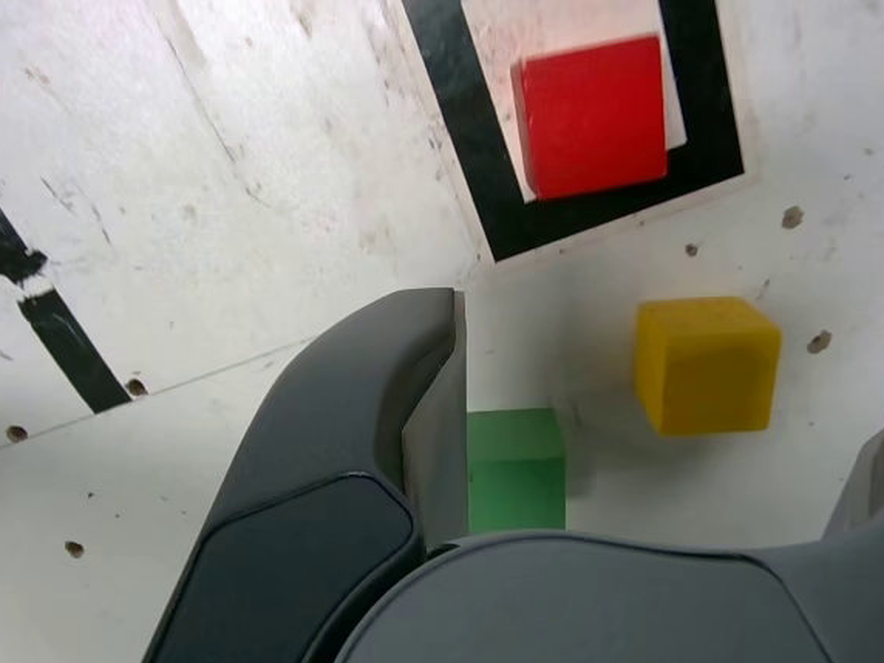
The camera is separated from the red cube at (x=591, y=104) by 174 millimeters.
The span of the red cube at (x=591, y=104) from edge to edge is 41 millimeters.
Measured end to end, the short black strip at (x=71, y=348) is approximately 55 millimeters.
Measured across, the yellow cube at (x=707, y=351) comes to 51 millimeters.
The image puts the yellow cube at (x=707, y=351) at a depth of 211 millimeters.
